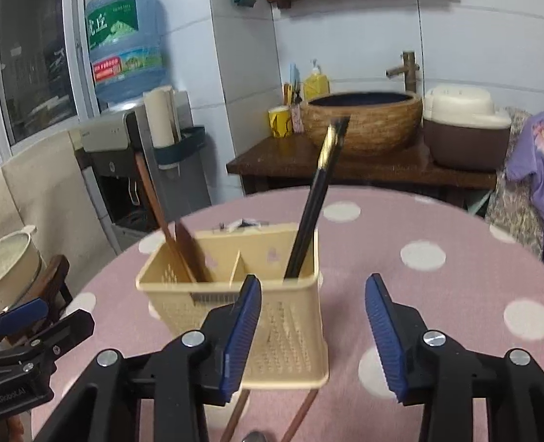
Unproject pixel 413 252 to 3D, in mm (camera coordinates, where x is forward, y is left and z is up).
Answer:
(417, -213, -50)

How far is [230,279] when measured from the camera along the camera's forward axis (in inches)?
11.05

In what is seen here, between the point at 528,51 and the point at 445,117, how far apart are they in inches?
25.38

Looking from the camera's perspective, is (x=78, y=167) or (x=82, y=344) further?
(x=78, y=167)

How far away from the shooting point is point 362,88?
3.423ft

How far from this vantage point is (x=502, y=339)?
24.5 centimetres

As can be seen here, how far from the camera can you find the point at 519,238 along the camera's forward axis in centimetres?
56.5

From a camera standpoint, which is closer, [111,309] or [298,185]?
[111,309]

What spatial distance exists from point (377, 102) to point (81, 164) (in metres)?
1.111

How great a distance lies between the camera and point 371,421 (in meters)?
0.222

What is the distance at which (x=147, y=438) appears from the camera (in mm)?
234

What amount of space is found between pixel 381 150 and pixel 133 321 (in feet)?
2.349

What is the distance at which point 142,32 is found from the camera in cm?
73.9

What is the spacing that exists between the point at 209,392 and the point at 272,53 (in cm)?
125.8

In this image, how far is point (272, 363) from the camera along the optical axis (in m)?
0.253

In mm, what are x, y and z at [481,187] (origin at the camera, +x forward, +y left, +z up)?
(599, -507, 77)

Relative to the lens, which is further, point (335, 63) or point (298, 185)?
point (335, 63)

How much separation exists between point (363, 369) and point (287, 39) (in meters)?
1.202

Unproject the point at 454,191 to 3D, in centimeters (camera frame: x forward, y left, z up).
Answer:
(66.0, -46.4, 7.2)

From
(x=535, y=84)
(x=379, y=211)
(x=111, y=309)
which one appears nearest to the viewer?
(x=111, y=309)

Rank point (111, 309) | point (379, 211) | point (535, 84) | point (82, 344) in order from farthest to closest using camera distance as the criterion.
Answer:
point (535, 84) → point (379, 211) → point (111, 309) → point (82, 344)

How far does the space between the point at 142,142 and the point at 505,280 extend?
3.046ft

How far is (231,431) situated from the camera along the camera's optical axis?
238mm
